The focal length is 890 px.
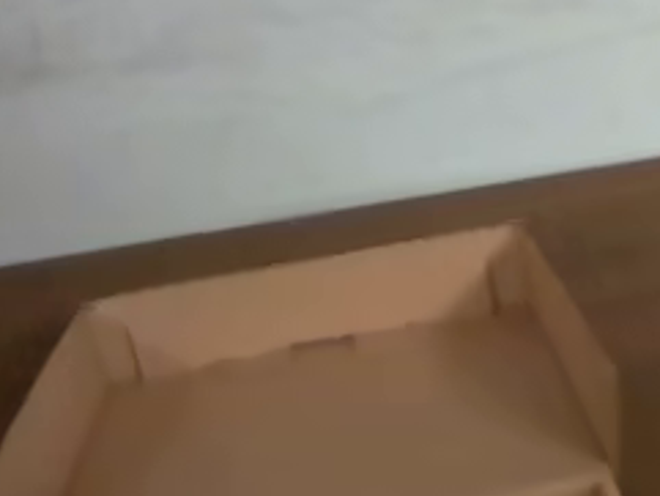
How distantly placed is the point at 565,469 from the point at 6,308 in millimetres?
364

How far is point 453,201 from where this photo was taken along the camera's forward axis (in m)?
0.540

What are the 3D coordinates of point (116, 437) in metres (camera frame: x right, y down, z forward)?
(-0.083, 0.076, 0.379)

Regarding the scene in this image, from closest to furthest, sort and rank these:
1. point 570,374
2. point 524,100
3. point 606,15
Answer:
point 570,374 < point 606,15 < point 524,100

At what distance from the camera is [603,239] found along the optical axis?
0.494 metres

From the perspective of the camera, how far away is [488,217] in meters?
0.525

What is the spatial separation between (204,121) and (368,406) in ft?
0.715

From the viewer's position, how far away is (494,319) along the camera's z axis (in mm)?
398

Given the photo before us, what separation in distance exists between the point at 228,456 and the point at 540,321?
140 mm

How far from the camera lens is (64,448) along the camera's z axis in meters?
0.355

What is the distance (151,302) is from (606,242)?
249mm

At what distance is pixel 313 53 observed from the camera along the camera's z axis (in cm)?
48.1

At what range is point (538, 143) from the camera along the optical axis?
525 mm

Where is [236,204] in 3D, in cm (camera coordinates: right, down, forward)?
(-5.2, -2.5, 54.8)

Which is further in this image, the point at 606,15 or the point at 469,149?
the point at 469,149

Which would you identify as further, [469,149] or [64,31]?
[469,149]

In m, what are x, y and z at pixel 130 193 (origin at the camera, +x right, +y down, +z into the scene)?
(-0.109, -0.031, 0.540)

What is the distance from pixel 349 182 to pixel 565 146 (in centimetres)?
13.2

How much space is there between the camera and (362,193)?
1.788 feet

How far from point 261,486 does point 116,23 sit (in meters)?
0.255

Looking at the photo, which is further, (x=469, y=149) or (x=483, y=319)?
(x=469, y=149)

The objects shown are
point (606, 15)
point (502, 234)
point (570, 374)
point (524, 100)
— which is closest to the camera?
point (570, 374)

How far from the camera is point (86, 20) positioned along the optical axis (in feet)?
1.535
